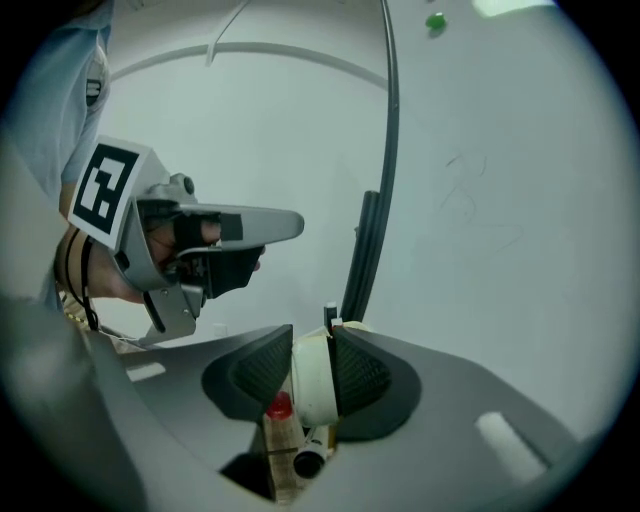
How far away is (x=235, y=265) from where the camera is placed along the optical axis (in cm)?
14.4

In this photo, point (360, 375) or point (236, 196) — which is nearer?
point (360, 375)

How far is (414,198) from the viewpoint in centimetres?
12.6

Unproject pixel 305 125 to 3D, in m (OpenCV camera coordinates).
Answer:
(-0.074, -0.662, 0.637)

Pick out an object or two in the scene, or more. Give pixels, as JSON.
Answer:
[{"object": "eraser", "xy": [312, 391]}, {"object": "black-capped marker", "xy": [308, 462]}, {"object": "red-capped marker", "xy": [278, 407]}]

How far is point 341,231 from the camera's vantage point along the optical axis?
830 millimetres

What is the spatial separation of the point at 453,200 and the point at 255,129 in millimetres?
861

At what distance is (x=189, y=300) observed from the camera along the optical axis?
102 millimetres

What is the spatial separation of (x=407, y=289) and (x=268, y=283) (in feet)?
2.488

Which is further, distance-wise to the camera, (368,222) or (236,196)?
(236,196)

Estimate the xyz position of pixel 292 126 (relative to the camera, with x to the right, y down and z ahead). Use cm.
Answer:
(-13.8, -64.5, 62.3)

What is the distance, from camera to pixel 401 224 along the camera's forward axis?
14.3 cm

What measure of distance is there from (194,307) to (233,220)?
0.085 meters

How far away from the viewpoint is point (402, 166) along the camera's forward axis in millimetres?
137

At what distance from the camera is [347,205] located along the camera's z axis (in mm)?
802

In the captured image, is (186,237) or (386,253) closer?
(186,237)

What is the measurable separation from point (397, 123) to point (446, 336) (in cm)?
22.4

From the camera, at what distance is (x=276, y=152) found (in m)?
0.641
